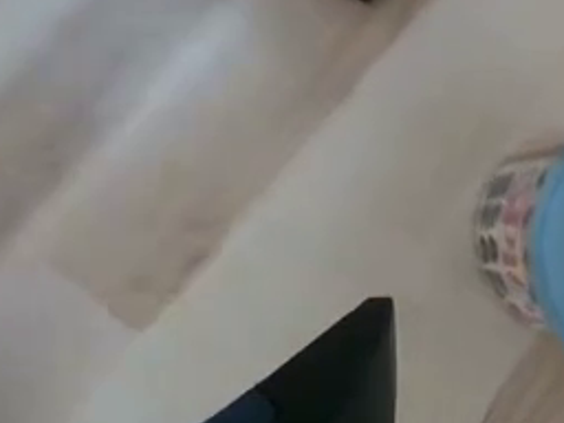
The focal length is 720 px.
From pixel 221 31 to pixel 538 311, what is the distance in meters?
0.120

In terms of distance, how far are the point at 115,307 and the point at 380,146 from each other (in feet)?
0.290

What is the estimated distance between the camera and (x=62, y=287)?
21.7cm

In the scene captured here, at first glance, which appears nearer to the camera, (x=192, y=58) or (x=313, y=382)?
(x=313, y=382)

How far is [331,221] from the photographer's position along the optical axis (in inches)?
8.41

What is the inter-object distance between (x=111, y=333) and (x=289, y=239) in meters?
0.056

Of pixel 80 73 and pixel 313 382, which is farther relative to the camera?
pixel 80 73

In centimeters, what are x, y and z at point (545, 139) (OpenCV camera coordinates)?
(8.2, -2.2, 21.1)

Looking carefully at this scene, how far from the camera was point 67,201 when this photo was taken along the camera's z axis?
21.6cm

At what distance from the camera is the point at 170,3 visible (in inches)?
8.44

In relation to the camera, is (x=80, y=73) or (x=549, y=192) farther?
(x=80, y=73)

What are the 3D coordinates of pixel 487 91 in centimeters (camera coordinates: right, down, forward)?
(6.3, -3.7, 21.1)

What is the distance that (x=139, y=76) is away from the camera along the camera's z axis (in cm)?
21.5

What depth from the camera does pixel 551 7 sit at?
210 mm

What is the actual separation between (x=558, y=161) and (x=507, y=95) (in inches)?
2.36

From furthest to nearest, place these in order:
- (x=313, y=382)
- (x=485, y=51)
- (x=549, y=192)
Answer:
(x=485, y=51) → (x=549, y=192) → (x=313, y=382)

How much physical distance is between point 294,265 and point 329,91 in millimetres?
52

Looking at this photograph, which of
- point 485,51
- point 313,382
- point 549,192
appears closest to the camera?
point 313,382

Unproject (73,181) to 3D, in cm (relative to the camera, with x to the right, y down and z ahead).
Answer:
(-5.6, -0.8, 21.6)

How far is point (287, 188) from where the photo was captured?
214mm

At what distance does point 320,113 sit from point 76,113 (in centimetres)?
6.8

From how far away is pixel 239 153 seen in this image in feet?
0.703

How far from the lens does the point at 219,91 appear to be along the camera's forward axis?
0.703 ft
